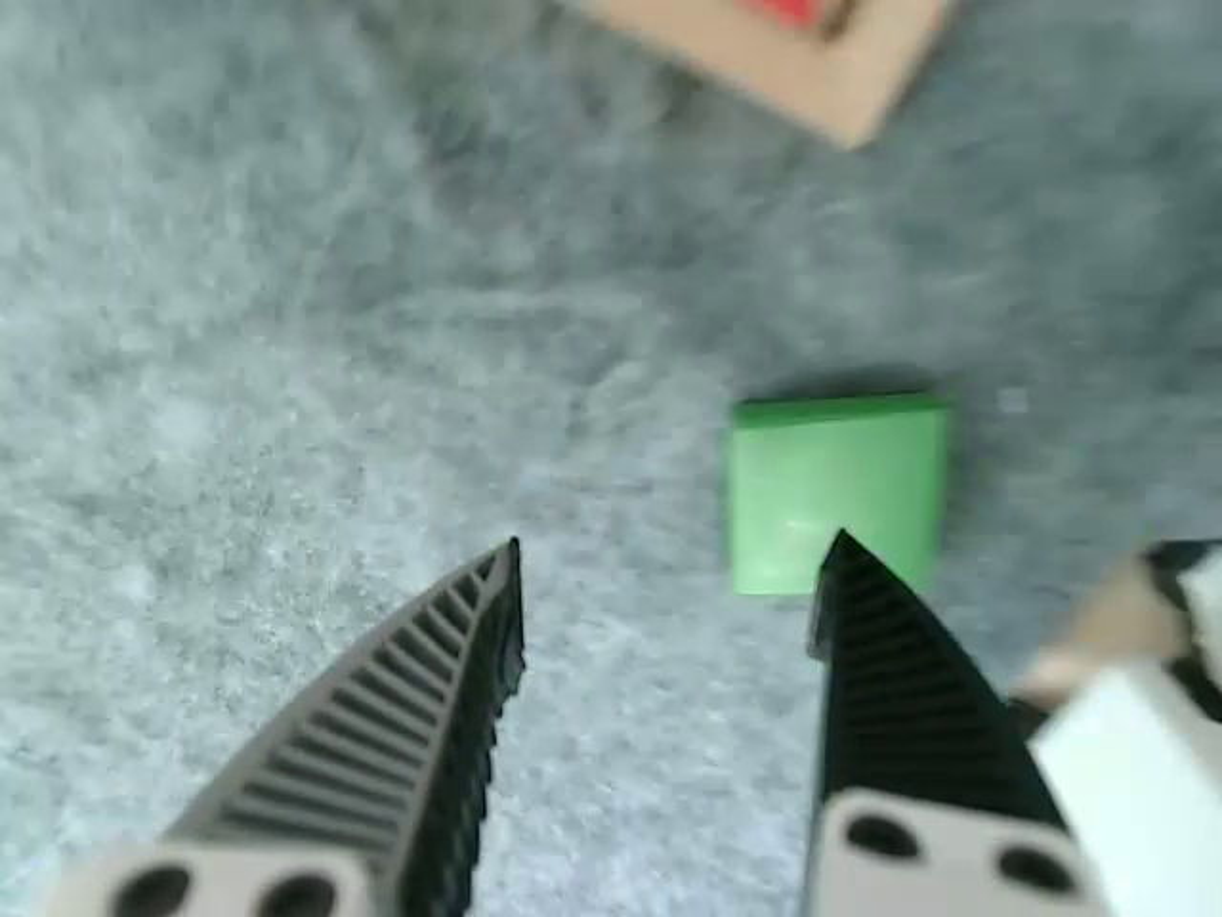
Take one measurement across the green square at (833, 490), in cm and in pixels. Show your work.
Physical size ≈ 3.8 cm
Opposite edges: (728, 494), (946, 487)
Size in the image = √((946 − 728)² + (494 − 487)²) = 218 px
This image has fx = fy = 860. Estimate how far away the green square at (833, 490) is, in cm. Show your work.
Depth = focal length × physical size ÷ size in the image = 860 × 3.8 ÷ 218 = 15.0 cm
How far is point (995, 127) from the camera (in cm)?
13.2
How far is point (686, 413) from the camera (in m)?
0.15
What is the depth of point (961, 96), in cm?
13.0
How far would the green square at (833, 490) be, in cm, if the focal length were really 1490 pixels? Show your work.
Depth = focal length × physical size ÷ size in the image = 1490 × 3.8 ÷ 218 = 26.0 cm
